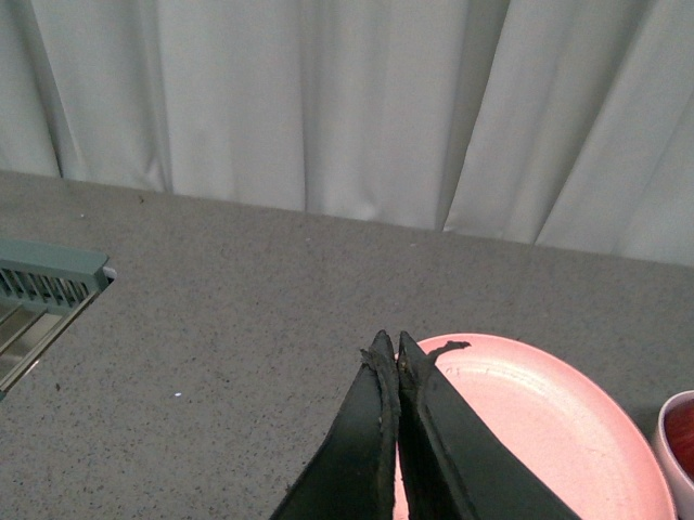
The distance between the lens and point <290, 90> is 52.7 centimeters.
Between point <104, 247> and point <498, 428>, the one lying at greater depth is point <104, 247>.
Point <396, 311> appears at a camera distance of 47.8 centimeters.
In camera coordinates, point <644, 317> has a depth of 49.2 centimeters.
